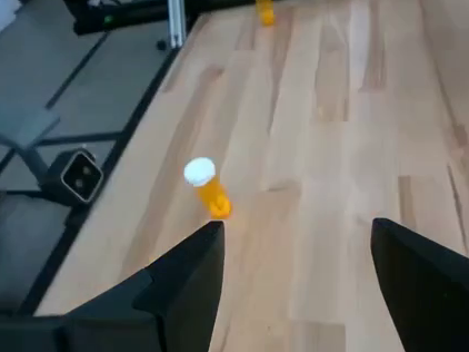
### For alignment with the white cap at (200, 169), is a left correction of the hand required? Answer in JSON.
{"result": true}

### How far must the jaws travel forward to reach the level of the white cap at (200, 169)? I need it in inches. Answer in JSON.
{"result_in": 7.5}

